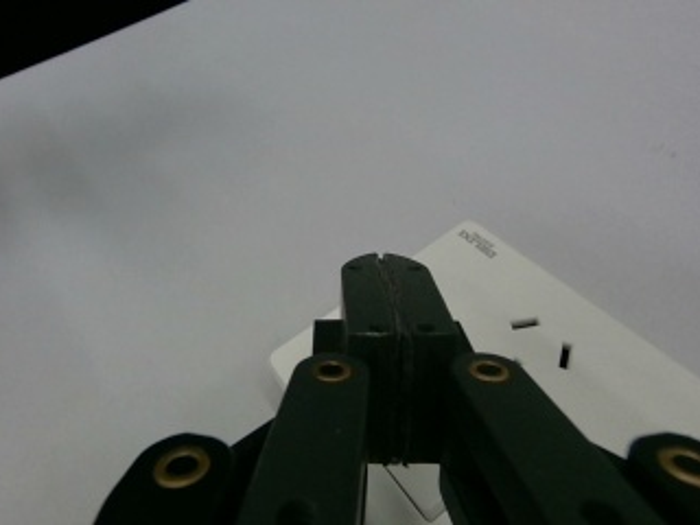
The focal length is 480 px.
Which is closer to the camera if you compare point <176, 394> and the strip located at <585, 366>? The strip located at <585, 366>
Does point <556, 141> or point <307, 362> sit farther from the camera? Point <556, 141>
Need depth of point <86, 453> from the camera. [inches] Approximately 6.1 inches
distance from camera to point <208, 187>, in inches? Approximately 9.3 inches
how far away is point <25, 449> from the camera in this shot
[inches] Approximately 6.2 inches
